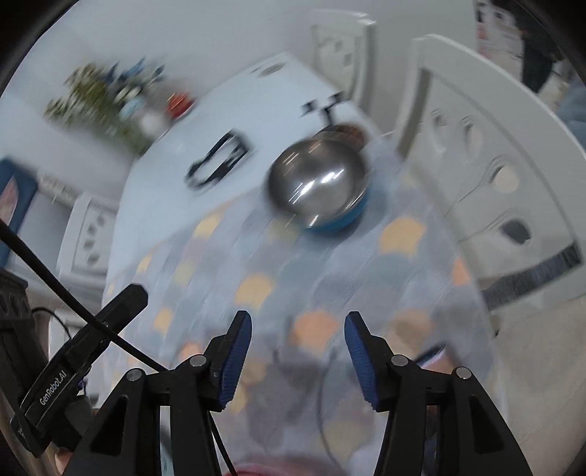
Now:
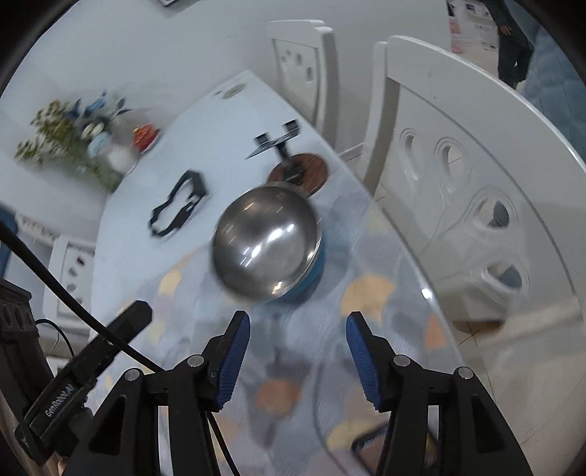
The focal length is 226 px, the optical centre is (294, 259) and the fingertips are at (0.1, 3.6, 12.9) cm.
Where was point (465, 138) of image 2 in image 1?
[484, 120]
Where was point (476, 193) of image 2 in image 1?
[492, 161]
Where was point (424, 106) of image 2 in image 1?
[451, 92]
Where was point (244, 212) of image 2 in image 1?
[301, 156]
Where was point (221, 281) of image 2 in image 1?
[276, 209]
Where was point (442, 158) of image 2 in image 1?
[465, 134]
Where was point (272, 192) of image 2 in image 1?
[326, 144]
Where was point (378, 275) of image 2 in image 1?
[411, 219]
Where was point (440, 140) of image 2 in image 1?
[464, 118]
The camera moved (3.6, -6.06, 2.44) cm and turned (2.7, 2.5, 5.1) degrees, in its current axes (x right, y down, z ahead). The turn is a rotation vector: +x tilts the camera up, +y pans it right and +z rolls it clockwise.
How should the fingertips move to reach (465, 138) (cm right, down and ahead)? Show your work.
Same point in image 1: (484, 120)
Lens distortion: too large to triangulate
Estimated depth ≈ 13.9 cm
Right of the camera ≈ 15.5 cm
Down from the camera ≈ -11.1 cm
Offset = (right, down, depth) - fingertips = (15.5, -11.1, 13.9) - (0.1, 3.6, 12.9) = (15.4, -14.7, 1.0) cm
If I closed now, would that point be between the fingertips? no
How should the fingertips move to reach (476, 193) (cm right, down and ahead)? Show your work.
Same point in image 1: (492, 161)
Lens distortion: too large to triangulate
Estimated depth ≈ 15.8 cm
Right of the camera ≈ 17.5 cm
Down from the camera ≈ -6.4 cm
Offset = (right, down, depth) - fingertips = (17.5, -6.4, 15.8) - (0.1, 3.6, 12.9) = (17.4, -10.0, 2.9) cm
If I closed now, would that point be between the fingertips? no
